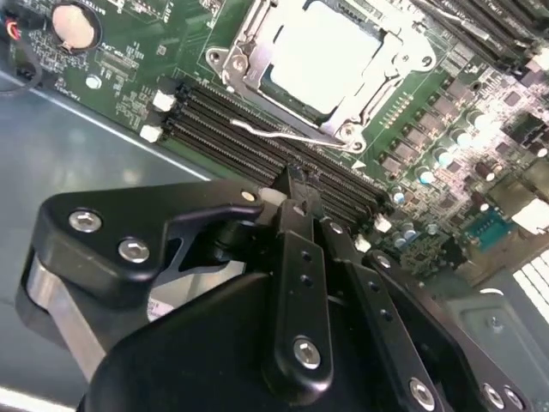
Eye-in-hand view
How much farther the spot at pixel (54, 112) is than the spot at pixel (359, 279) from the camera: 91 millimetres.
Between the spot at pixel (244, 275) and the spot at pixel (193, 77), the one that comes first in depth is the spot at pixel (244, 275).
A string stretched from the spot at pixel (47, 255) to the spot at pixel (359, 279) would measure 74 millimetres.
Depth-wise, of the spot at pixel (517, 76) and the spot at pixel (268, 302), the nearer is the spot at pixel (268, 302).
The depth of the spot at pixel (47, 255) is 67 millimetres.
